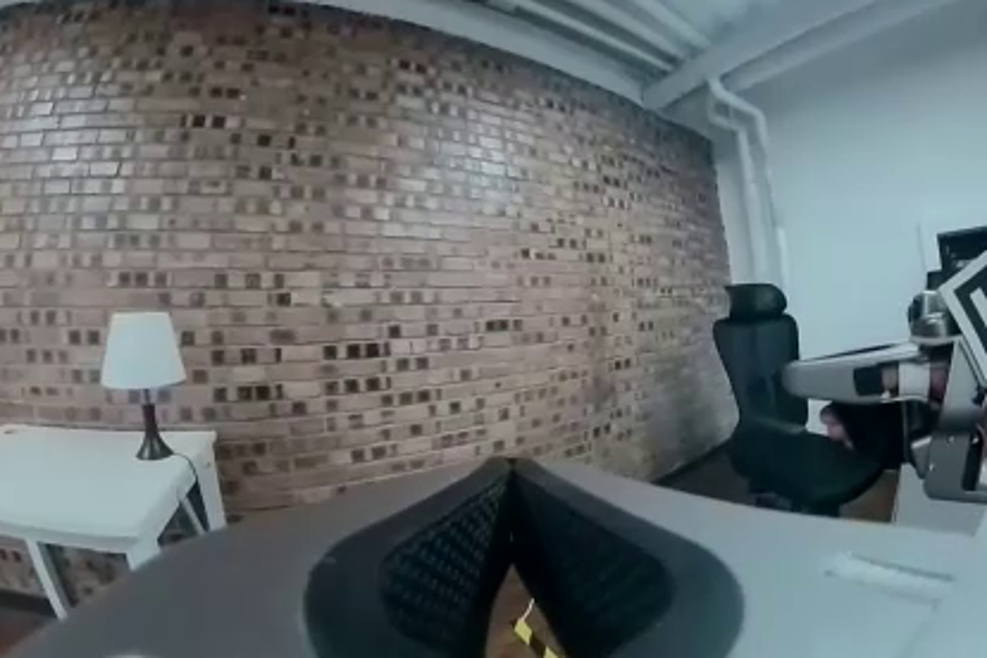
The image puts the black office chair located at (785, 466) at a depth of 43 in.
